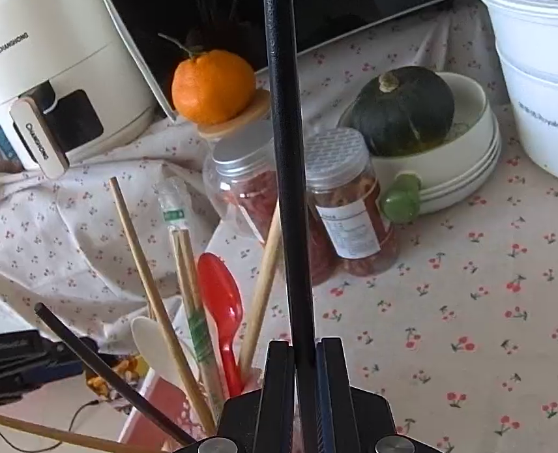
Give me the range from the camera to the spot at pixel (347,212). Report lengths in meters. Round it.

It's about 0.37 meters away.

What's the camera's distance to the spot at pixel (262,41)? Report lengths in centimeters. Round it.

I'd say 54 centimeters.

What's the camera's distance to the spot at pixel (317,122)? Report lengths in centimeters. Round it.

It's about 62 centimeters away.

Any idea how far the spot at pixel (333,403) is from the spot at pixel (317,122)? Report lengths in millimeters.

I get 556 millimeters.

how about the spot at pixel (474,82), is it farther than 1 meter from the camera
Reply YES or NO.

NO

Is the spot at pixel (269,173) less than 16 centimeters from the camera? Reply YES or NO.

NO

